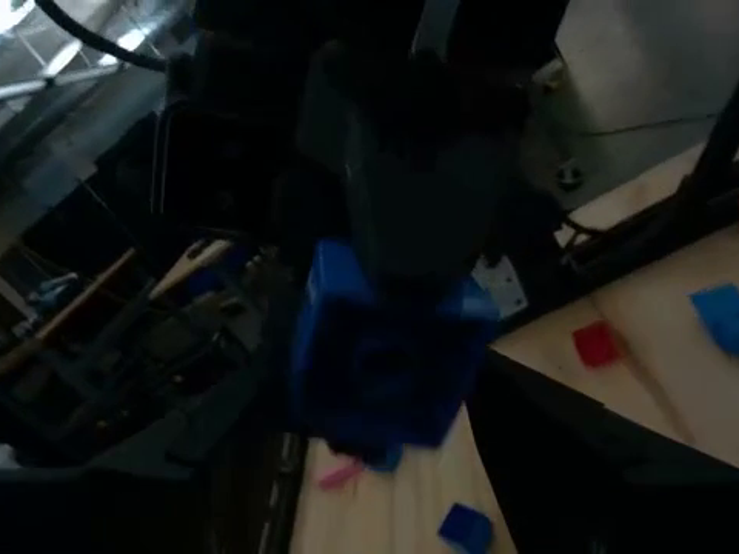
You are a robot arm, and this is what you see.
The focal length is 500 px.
As the wrist camera sees it, which direction, left or right, takes the gripper away from contact with the red block at pixel (595, 345)? Answer: left
Answer false or true: the small blue block at pixel (725, 313) is to the right of the red block at pixel (595, 345). Answer: true
